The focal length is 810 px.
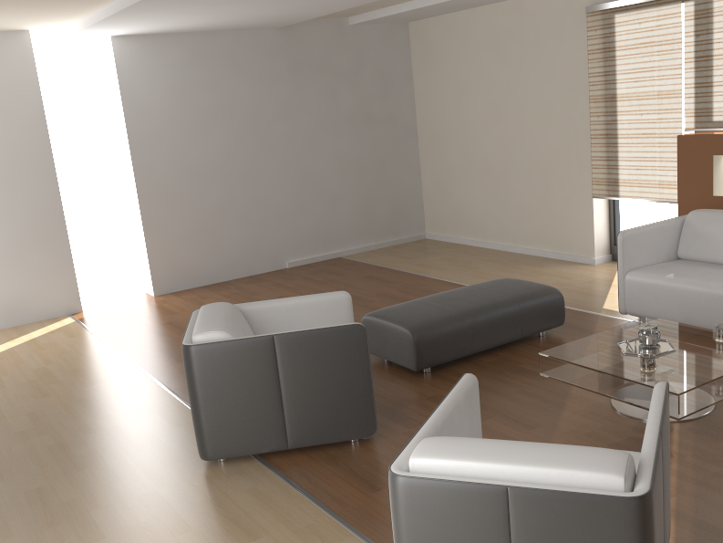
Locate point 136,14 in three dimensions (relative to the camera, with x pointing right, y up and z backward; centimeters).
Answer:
(-171, 195, -625)

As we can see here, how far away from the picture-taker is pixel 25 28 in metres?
7.18

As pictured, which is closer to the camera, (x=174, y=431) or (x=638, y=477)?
(x=638, y=477)

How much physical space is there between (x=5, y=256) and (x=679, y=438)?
19.7ft

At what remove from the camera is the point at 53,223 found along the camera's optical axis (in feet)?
24.9

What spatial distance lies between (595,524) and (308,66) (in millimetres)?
7313

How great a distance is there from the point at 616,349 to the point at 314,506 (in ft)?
6.03

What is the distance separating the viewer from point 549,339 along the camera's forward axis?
18.1 feet

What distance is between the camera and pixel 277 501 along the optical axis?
144 inches

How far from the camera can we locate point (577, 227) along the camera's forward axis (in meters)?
7.69

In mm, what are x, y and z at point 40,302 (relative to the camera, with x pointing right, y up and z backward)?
(-2995, -292, -7615)

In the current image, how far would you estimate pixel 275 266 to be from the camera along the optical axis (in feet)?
29.0

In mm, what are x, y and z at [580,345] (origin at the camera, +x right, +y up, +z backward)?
(1207, -407, -4422)

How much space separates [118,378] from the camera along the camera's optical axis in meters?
5.68

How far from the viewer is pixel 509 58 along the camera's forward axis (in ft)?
26.4

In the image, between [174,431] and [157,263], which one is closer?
[174,431]

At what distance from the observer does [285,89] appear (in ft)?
28.4

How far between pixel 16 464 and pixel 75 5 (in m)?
3.44

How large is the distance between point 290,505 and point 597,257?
4.87 metres

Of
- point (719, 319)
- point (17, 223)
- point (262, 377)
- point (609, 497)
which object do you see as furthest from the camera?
point (17, 223)

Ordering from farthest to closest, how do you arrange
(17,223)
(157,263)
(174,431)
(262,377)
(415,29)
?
1. (415,29)
2. (157,263)
3. (17,223)
4. (174,431)
5. (262,377)

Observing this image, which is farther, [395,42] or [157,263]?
[395,42]

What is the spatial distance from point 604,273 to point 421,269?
5.97 feet
